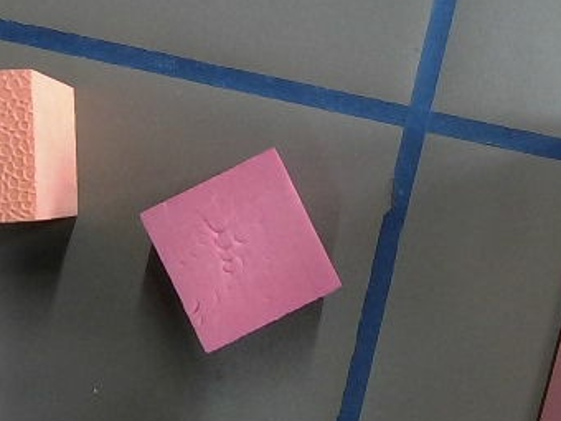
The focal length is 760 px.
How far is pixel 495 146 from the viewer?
358mm

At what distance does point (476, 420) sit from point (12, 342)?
221 millimetres

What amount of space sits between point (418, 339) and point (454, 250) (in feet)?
0.147

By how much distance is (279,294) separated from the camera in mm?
301

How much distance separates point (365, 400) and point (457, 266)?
7.6cm

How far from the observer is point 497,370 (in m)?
0.362

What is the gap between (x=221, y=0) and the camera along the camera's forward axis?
13.88 inches

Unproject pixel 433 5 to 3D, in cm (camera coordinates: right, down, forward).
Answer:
(7.0, -9.4, 35.4)

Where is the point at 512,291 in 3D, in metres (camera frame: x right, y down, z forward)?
(0.107, 0.037, 0.361)

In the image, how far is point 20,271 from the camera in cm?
35.7

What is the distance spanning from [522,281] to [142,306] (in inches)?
6.97

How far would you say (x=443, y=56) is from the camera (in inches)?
13.98

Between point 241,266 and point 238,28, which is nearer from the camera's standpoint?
point 241,266

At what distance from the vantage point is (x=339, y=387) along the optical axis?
361mm

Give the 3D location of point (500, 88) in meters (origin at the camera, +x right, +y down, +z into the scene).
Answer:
(0.101, -0.056, 0.356)

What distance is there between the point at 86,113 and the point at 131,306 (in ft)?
0.307

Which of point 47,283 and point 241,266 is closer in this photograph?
point 241,266

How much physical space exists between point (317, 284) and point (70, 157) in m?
0.130

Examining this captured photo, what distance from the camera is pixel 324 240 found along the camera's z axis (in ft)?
1.175

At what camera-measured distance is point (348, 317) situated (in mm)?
360

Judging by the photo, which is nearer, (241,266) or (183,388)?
(241,266)
